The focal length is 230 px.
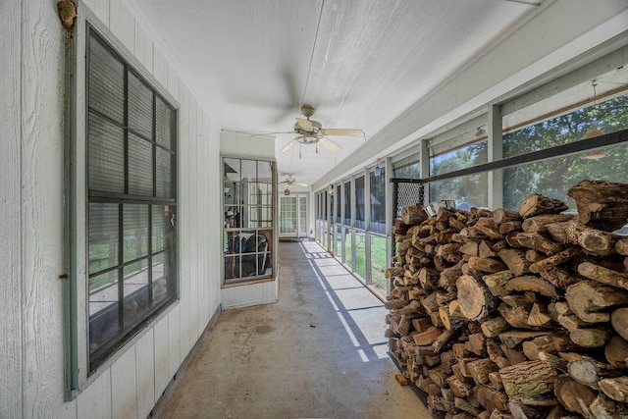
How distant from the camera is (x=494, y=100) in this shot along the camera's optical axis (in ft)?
5.59

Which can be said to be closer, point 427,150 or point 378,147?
point 427,150

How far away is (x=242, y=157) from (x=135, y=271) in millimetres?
2225

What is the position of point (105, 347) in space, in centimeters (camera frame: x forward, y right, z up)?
(115, -106, -71)

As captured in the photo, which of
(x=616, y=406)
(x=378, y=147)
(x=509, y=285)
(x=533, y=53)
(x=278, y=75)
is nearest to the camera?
(x=616, y=406)

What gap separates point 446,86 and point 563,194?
1.17 meters

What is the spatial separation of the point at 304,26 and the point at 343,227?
4.73 meters

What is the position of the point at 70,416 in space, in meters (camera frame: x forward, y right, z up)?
(0.94, -1.02, -0.86)

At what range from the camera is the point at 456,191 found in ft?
7.35

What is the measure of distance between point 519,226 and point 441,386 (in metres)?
1.15

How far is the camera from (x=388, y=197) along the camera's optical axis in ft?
11.3

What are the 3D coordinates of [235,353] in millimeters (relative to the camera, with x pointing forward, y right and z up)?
(2264, -794, -1450)

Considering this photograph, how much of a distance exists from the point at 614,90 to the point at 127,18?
266cm

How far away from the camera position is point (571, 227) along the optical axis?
879mm

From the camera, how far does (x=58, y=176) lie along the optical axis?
0.91 m

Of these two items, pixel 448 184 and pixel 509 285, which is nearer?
pixel 509 285

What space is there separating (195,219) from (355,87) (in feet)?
6.64

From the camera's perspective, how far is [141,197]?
145cm

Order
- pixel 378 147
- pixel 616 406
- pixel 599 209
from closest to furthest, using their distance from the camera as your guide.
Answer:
pixel 616 406
pixel 599 209
pixel 378 147

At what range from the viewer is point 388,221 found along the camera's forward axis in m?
3.42

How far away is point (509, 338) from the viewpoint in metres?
1.06

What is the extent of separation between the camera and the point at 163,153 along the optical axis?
68.4 inches

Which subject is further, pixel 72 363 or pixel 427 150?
pixel 427 150
